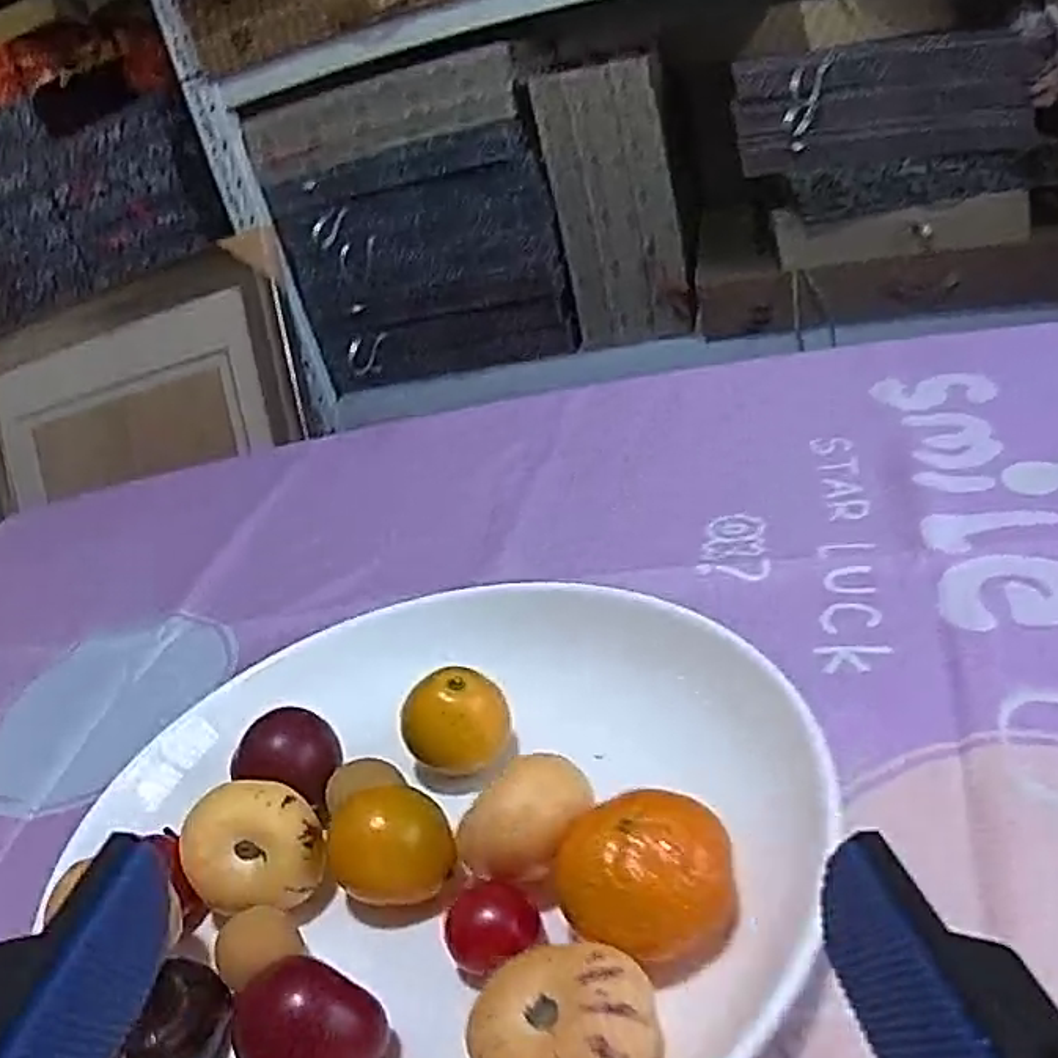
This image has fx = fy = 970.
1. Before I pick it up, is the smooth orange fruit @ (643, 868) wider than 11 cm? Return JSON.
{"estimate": false}
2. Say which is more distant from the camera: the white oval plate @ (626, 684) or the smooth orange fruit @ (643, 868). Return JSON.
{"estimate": "white oval plate"}
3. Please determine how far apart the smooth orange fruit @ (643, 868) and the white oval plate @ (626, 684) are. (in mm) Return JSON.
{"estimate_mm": 112}
